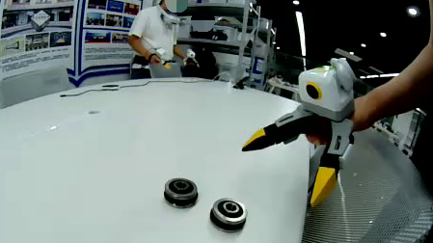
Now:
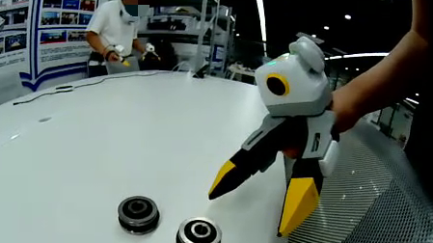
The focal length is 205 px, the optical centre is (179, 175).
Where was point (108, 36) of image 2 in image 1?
[150, 39]
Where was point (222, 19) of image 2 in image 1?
[262, 32]
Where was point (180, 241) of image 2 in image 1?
[214, 215]
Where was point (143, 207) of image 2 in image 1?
[185, 186]
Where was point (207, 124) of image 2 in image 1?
[244, 131]
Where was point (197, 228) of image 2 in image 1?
[228, 205]
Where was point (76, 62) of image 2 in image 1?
[120, 63]
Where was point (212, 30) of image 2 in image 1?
[253, 42]
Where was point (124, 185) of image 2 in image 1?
[169, 171]
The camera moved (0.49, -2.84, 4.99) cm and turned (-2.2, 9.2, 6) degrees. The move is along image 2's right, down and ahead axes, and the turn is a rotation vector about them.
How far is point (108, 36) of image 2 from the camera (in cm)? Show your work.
Same point in image 1: (150, 39)
Lens distortion: too large to triangulate
Estimated depth ≈ 122.4 cm
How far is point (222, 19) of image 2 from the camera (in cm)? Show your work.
Same point in image 1: (262, 32)
Lens distortion: too large to triangulate
Estimated depth ≈ 271.9 cm
